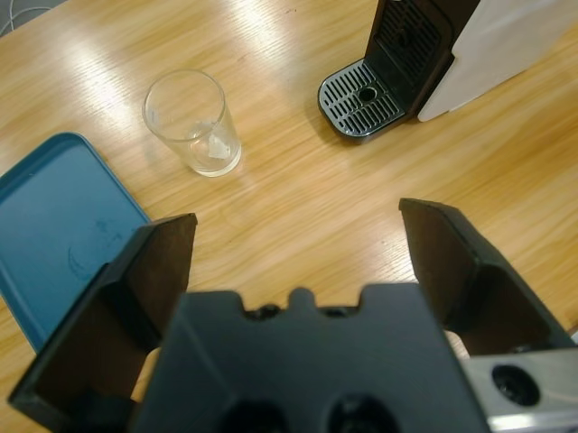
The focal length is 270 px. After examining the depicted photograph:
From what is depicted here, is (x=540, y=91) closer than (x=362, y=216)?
No

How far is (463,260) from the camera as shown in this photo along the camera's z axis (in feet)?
0.251

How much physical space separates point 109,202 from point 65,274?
3.51 inches

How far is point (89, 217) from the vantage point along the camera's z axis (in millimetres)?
295

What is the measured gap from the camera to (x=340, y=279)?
27.9 cm

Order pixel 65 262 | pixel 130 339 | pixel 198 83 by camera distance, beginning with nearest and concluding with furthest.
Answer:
1. pixel 130 339
2. pixel 198 83
3. pixel 65 262

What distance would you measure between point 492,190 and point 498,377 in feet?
1.019

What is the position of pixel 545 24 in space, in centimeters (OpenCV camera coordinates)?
(22.2, -18.5, 22.3)

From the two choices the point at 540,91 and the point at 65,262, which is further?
the point at 540,91

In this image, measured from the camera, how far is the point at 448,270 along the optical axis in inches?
3.31

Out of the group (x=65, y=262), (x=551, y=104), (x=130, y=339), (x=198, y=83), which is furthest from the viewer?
(x=551, y=104)

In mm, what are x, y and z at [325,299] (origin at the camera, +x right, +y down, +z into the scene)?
(31, 67, 276)

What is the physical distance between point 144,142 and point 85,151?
69 millimetres

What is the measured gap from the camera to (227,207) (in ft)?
0.970

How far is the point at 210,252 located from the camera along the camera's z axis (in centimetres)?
28.8

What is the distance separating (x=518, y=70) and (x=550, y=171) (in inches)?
4.87

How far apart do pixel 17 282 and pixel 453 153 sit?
1.647 ft

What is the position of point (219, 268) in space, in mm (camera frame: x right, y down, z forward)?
(-80, 37, 284)

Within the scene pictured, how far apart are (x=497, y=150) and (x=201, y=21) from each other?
1.285 feet

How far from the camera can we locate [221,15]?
34.0cm

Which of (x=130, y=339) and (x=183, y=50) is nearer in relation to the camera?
(x=130, y=339)

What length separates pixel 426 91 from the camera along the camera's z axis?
0.256 meters

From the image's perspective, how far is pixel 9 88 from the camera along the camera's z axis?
328mm
